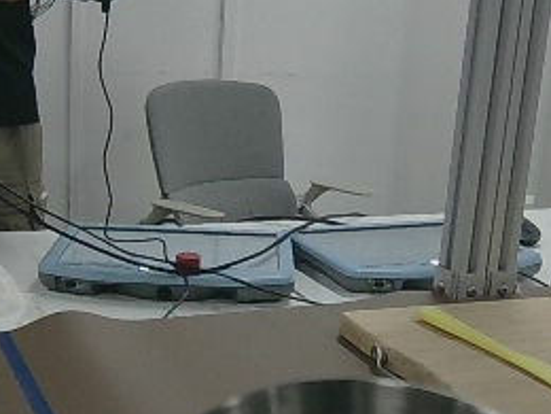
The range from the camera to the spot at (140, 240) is 49.7 in.
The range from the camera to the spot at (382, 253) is 50.3 in.
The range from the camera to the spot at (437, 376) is 24.4 in.
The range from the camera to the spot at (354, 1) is 115.3 in.
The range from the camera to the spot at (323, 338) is 28.7 in.
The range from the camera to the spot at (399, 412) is 8.9 in.
